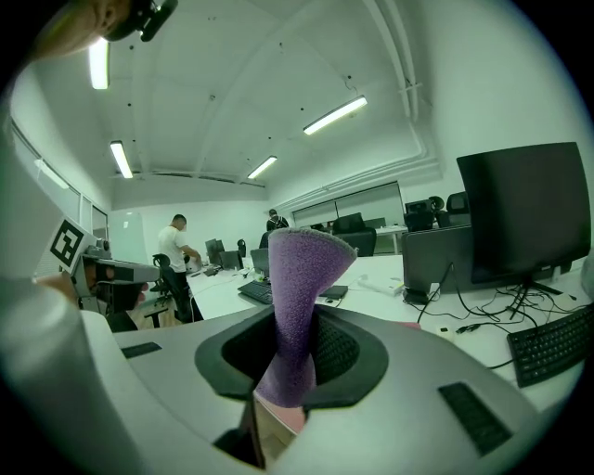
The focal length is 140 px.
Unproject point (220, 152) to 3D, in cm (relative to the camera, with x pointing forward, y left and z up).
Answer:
(308.1, 194.9, 213.5)

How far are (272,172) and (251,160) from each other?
1.002m

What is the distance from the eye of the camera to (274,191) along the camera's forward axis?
5.112 m

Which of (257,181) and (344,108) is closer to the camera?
(344,108)

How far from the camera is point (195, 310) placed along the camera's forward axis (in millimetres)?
1249

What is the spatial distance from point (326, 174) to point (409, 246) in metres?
3.567

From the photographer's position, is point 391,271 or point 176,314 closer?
point 391,271

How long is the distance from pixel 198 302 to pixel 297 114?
3.395 metres

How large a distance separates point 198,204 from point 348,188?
427.8 centimetres

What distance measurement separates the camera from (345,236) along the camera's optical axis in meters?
1.361

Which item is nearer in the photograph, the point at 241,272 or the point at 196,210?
the point at 241,272

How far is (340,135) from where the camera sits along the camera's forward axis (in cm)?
299.9

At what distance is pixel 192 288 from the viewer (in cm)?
113.2

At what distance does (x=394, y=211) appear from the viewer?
292.2 centimetres

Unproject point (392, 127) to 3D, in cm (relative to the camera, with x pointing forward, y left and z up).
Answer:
(219.3, -205.1, 228.3)

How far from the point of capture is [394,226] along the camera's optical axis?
2.670 m

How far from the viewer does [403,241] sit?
0.486m

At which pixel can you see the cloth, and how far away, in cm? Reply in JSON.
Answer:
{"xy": [297, 307], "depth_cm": 7.9}
